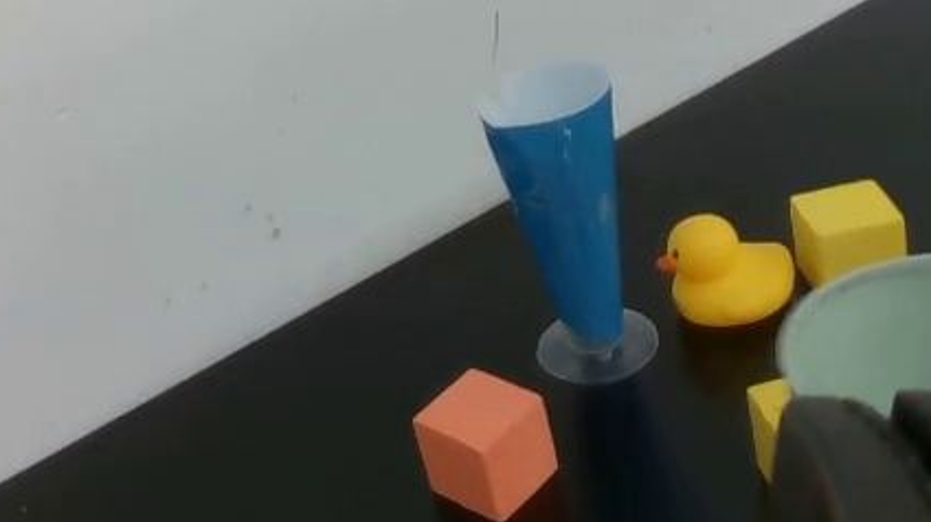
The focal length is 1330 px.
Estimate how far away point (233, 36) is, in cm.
63.4
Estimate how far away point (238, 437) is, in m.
0.60
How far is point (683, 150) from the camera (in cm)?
74.8
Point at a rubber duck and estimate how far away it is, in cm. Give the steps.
Pixel: (727, 281)
Opposite edges: (669, 252), (782, 304)
Apparent size = √((782 - 669)² + (304 - 252)²) = 124 px
Real size ≈ 5.2 cm
Depth = focal length · real size / apparent size = 1330 · 5.2 / 124 = 55.8 cm
